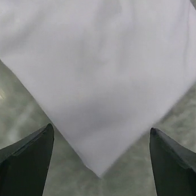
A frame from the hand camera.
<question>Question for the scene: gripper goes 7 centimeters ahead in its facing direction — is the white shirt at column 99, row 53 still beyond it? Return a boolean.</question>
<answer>true</answer>
